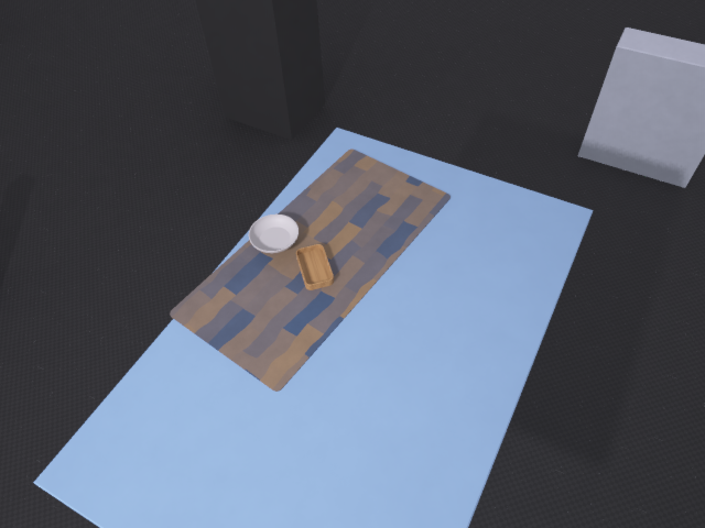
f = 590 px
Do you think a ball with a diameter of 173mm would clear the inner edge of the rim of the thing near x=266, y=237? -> no
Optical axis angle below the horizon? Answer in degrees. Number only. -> 52
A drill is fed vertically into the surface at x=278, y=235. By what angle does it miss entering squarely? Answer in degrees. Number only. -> 0
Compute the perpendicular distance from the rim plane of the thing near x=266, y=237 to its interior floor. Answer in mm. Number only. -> 17
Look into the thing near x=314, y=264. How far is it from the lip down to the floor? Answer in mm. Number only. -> 12
